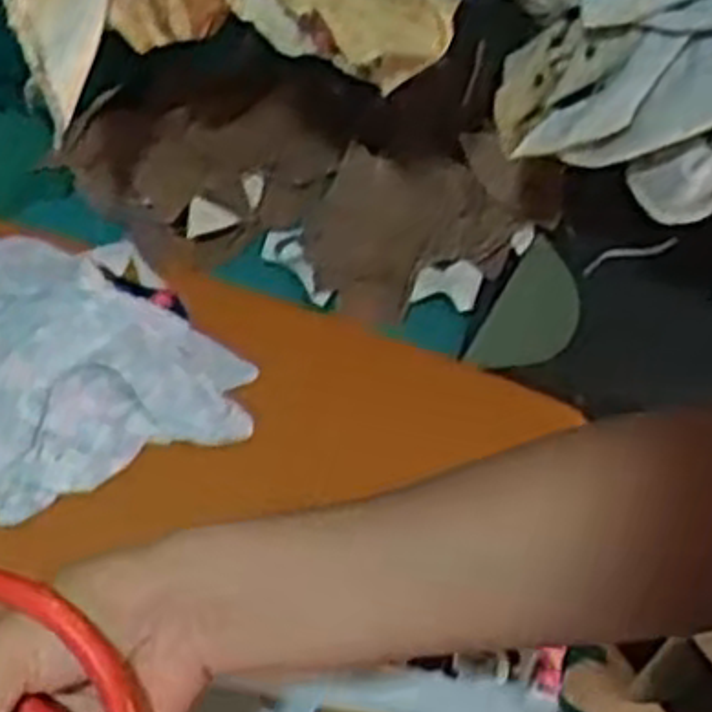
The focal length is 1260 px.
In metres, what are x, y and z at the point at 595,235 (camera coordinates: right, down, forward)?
(0.151, -0.076, 0.837)

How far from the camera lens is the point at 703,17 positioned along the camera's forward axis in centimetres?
58.2

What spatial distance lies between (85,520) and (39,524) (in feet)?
0.078

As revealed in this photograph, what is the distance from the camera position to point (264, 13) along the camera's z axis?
628mm

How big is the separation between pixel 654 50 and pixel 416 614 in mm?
308

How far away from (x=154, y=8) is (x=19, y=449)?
0.238m

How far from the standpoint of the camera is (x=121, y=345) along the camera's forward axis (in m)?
0.677

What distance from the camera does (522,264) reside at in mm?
827

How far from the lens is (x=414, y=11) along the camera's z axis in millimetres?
601

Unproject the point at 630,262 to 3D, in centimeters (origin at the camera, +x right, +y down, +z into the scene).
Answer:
(17.3, -5.8, 83.7)

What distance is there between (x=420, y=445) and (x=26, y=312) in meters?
0.226

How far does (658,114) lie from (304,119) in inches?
12.31

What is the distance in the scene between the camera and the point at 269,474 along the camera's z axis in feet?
2.201

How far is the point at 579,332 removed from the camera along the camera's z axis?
2.681 feet

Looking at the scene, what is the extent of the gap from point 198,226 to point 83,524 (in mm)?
255

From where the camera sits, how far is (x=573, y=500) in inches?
16.20

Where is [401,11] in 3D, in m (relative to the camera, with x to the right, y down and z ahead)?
(0.020, -0.159, 0.602)

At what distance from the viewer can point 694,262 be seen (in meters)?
0.831
